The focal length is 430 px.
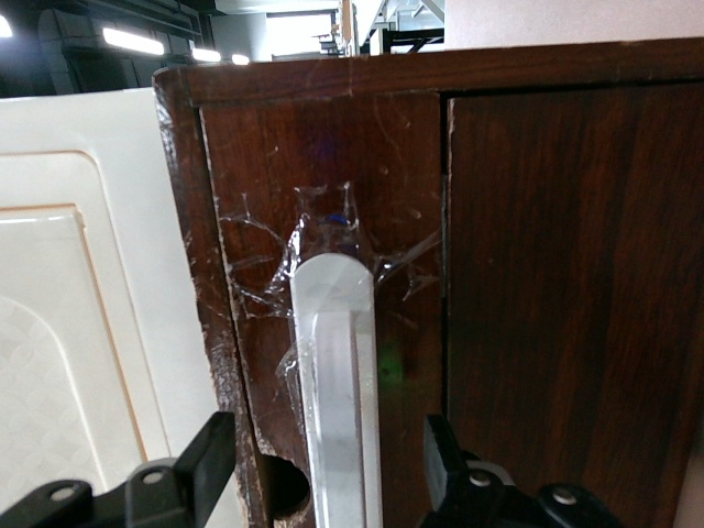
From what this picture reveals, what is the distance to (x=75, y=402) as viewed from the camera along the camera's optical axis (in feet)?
0.619

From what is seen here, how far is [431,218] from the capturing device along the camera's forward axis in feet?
0.502

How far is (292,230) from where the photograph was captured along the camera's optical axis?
0.153m

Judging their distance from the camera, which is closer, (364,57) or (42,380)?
(364,57)

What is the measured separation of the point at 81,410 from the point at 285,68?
0.561ft

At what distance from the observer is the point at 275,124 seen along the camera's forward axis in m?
0.141

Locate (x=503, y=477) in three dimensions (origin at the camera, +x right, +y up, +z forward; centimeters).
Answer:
(4.4, -6.2, 12.6)

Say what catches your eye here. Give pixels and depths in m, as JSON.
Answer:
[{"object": "handle", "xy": [336, 374], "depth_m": 0.135}]

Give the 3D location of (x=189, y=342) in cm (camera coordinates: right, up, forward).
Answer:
(-6.9, -3.0, 17.8)

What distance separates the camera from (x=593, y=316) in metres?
0.168

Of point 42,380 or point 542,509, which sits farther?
point 42,380

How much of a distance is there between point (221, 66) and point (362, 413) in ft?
0.401

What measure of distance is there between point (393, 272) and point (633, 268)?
0.302 feet

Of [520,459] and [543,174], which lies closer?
[543,174]

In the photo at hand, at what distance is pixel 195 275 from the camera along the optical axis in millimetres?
159

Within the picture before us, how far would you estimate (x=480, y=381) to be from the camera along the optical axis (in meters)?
0.178

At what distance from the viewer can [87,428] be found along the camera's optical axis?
193 mm

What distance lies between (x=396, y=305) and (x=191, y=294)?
0.268ft
